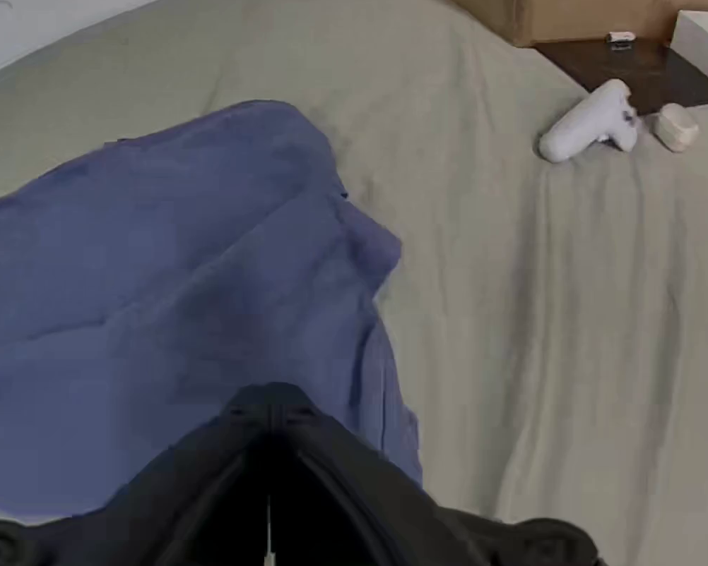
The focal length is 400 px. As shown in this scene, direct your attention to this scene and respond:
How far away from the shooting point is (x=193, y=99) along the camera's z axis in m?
0.40

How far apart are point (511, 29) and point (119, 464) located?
57.0 cm

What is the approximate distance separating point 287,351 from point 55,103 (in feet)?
1.92

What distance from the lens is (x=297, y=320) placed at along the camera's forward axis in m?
0.25

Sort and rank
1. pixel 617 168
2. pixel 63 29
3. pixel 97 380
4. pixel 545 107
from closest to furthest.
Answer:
1. pixel 97 380
2. pixel 617 168
3. pixel 545 107
4. pixel 63 29

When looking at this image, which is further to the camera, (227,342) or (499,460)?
(227,342)

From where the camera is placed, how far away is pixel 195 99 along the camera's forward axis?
40.0cm

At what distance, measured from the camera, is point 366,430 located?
0.693ft

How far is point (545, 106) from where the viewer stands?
343mm

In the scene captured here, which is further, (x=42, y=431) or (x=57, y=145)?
(x=57, y=145)

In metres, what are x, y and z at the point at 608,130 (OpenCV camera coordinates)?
(0.231, -0.120, 0.297)

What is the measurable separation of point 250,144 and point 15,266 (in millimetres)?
264

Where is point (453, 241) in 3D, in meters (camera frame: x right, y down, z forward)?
(0.069, -0.027, 0.274)

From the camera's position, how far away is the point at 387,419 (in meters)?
0.21

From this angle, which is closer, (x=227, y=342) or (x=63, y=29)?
(x=227, y=342)

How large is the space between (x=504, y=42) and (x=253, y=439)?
1.655 ft

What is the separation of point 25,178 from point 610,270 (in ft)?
1.99

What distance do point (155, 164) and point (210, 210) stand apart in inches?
3.57

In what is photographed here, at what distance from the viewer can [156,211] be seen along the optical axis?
1.008 feet

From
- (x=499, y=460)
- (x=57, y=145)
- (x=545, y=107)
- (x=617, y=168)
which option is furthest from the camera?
(x=57, y=145)

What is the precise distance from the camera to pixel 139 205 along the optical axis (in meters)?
0.31

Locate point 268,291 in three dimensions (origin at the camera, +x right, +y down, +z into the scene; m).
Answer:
(-0.055, 0.006, 0.260)

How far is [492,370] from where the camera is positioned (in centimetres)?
22.7
